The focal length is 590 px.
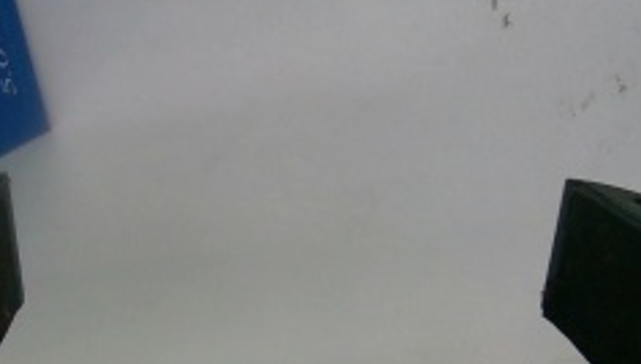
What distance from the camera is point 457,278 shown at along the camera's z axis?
26.5 centimetres

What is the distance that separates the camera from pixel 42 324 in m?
0.255

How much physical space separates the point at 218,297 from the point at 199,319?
0.014 meters

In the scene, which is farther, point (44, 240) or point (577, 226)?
point (44, 240)

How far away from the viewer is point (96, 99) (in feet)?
0.749

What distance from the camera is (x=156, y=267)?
0.252m

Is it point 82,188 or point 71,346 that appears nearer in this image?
point 82,188

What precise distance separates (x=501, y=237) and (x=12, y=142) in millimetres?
197

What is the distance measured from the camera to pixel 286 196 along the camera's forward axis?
0.813 ft

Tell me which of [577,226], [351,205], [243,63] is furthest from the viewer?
[351,205]

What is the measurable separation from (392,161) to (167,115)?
0.094m

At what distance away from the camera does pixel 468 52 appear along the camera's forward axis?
0.238 m

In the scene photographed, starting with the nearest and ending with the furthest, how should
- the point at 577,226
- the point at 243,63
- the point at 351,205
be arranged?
the point at 577,226
the point at 243,63
the point at 351,205

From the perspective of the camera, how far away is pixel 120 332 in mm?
259

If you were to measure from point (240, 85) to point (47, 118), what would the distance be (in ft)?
0.266

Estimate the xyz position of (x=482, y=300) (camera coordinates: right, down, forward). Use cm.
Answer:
(6.7, 5.0, 26.9)

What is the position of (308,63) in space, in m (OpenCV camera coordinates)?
(-0.006, -0.046, 0.233)

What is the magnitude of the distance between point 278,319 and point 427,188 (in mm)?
86

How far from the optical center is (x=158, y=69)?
228 millimetres

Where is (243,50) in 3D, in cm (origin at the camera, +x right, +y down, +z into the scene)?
(-3.1, -5.2, 22.9)

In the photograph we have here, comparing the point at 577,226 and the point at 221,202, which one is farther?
the point at 221,202

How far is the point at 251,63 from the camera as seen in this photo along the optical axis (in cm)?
23.1

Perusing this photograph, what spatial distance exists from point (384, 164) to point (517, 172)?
0.053 metres
